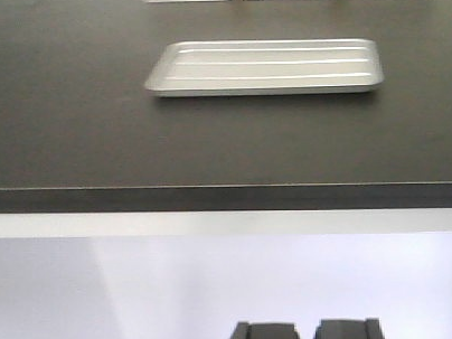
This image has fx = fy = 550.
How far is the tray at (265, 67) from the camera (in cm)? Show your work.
Physical size ≈ 24.3 cm
Opposite edges: (153, 70), (379, 64)
Size in the image = √((379 - 153)² + (70 - 64)²) = 226 px
Depth = focal length · physical size / size in the image = 550 · 24.3 / 226 = 59.1 cm
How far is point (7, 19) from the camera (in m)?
0.796
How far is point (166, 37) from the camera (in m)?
0.706
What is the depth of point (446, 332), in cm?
102.8
